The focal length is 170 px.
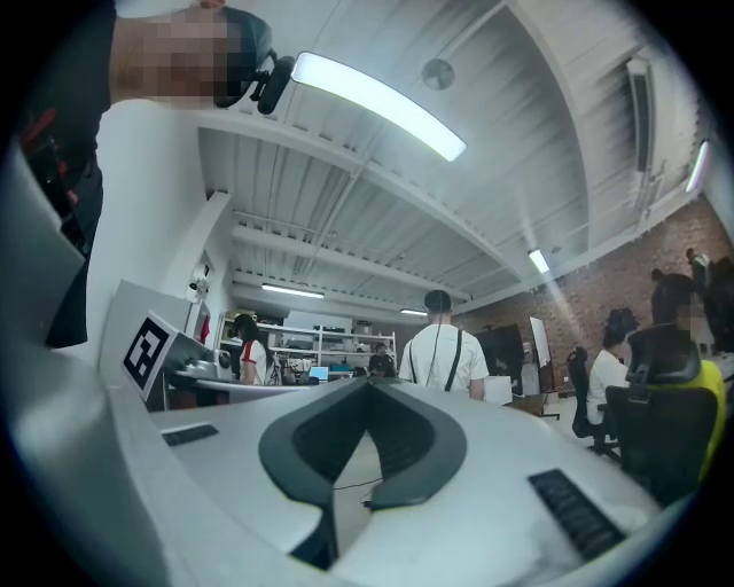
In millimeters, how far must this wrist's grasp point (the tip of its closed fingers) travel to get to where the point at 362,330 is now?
4171

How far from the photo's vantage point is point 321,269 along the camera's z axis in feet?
10.750

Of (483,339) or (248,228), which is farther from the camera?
(483,339)

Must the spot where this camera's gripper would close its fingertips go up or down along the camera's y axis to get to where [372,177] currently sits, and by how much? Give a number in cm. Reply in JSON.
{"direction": "up", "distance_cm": 103.8}

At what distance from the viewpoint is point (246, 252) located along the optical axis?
2660 millimetres

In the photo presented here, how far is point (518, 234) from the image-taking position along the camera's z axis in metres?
2.183

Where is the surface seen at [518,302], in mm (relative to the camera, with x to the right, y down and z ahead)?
(3624, 350, 3308)

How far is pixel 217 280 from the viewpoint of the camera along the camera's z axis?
6.019 feet

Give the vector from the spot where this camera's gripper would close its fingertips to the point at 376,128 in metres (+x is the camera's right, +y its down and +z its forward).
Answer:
(0.091, -1.385, 1.034)

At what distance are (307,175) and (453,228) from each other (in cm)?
178.5

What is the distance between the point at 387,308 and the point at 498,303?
9.876ft

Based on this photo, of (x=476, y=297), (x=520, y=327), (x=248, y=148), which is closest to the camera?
(x=248, y=148)

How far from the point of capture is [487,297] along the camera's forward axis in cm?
405.1

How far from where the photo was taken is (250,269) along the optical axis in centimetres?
320.2

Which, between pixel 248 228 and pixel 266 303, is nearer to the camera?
pixel 248 228

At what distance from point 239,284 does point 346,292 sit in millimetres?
2552

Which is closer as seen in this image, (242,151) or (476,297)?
(242,151)

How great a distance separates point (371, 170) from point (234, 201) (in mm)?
1712

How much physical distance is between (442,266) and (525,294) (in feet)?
7.696

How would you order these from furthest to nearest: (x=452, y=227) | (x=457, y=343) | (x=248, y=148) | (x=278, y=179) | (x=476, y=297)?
1. (x=476, y=297)
2. (x=452, y=227)
3. (x=278, y=179)
4. (x=248, y=148)
5. (x=457, y=343)

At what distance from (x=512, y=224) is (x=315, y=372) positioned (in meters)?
3.901

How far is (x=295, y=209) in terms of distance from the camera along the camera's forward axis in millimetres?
1930

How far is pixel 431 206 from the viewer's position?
1.674m

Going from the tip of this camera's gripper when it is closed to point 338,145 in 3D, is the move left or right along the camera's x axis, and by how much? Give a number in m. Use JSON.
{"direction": "left", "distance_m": 0.239}

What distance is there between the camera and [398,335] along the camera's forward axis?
4993mm

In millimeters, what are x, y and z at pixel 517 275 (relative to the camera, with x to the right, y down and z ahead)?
(3376, -262, 3119)

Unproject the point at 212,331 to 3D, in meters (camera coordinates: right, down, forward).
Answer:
(-2.204, 0.638, 1.940)
